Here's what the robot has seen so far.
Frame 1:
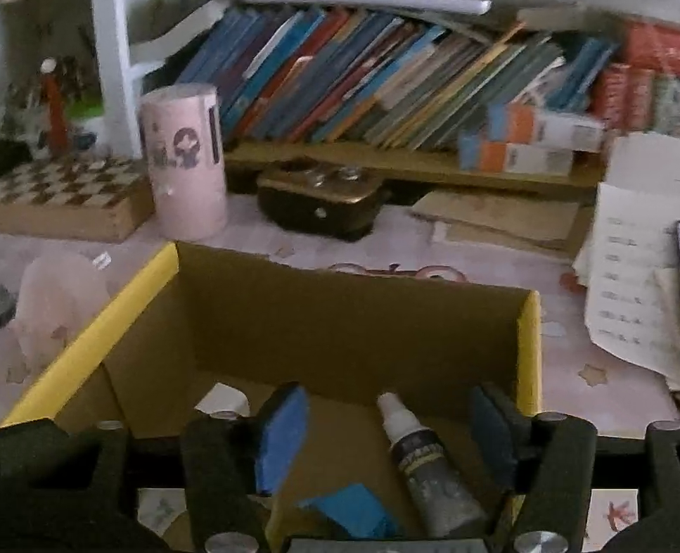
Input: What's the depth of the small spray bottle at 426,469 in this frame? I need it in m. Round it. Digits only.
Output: 0.29
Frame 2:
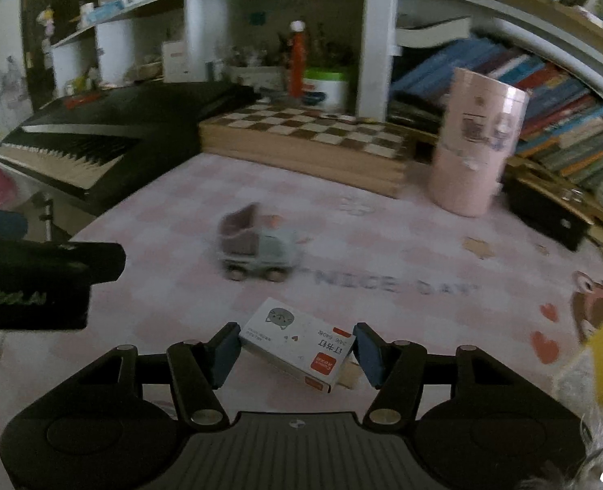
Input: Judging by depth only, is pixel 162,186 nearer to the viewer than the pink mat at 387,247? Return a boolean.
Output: False
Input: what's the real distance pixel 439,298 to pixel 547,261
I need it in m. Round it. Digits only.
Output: 0.18
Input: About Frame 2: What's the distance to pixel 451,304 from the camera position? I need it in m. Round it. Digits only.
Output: 0.21
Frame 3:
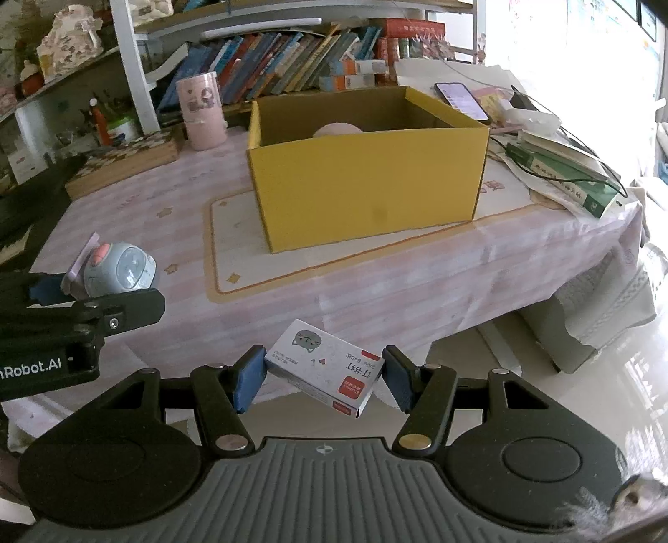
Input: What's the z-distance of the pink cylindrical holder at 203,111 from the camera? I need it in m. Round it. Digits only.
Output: 0.52
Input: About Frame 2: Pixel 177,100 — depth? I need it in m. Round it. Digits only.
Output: 0.48
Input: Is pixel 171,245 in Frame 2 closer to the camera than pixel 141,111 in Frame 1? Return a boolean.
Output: True
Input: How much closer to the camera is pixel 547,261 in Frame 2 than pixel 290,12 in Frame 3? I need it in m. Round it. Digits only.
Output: 0.37
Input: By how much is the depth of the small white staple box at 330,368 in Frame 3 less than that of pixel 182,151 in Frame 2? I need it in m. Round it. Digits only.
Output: 0.26
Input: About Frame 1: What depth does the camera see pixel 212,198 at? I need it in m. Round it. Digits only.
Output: 0.56
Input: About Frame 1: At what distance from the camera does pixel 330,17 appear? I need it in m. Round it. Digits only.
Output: 0.62
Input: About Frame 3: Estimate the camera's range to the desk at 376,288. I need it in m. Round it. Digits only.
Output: 0.30
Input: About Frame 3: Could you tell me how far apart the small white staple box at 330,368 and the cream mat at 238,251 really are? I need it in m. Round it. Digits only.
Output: 0.23
